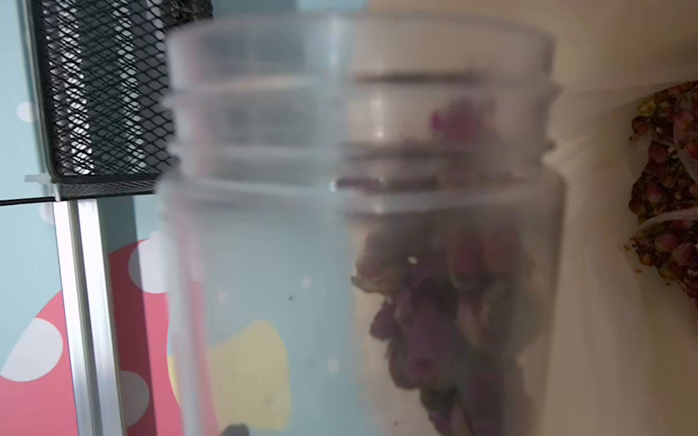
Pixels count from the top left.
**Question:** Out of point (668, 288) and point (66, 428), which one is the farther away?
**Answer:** point (66, 428)

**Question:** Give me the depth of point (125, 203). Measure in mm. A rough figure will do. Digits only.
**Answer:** 377

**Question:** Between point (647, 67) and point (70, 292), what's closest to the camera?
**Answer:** point (647, 67)

